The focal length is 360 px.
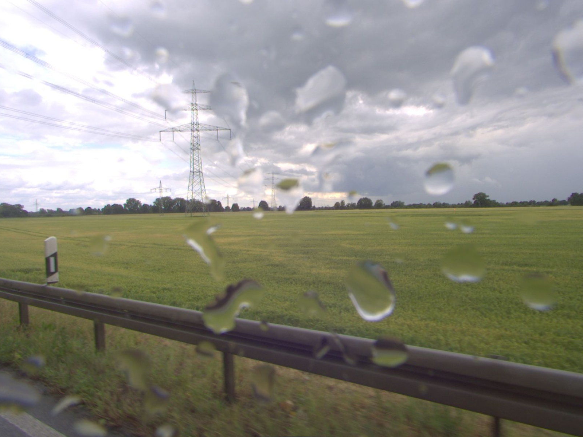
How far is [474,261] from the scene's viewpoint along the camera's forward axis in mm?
19528

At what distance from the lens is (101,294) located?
11135 mm

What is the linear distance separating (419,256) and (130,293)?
670 inches

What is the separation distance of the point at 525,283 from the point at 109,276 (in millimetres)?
17069

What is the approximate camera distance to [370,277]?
1503 cm

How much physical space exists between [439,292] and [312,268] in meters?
6.87

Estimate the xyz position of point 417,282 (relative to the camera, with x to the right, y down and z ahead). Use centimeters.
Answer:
(502, 243, 1417)

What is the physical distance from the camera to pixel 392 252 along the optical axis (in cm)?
2424

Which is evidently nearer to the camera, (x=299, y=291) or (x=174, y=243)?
(x=299, y=291)

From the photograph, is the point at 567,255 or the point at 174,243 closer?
the point at 567,255

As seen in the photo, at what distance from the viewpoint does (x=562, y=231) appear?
40.0 metres

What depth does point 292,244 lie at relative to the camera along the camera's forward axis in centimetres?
3009

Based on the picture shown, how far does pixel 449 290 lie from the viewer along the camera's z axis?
12.5 meters

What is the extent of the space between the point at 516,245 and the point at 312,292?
22138mm

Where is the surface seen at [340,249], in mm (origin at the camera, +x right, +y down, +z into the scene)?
(3633, 2196, 26332)

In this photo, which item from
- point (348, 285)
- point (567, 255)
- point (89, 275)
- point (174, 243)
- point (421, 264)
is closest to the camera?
point (348, 285)

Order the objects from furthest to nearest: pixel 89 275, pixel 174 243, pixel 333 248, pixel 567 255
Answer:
pixel 174 243, pixel 333 248, pixel 567 255, pixel 89 275

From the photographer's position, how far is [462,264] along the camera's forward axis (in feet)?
60.0

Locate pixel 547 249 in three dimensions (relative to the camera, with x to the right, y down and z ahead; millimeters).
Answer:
(17685, 2066, 24523)

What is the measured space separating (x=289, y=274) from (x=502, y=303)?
27.7 ft

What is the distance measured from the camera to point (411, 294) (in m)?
12.0

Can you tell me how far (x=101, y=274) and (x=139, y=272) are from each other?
161 cm

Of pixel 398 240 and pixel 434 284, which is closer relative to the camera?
pixel 434 284
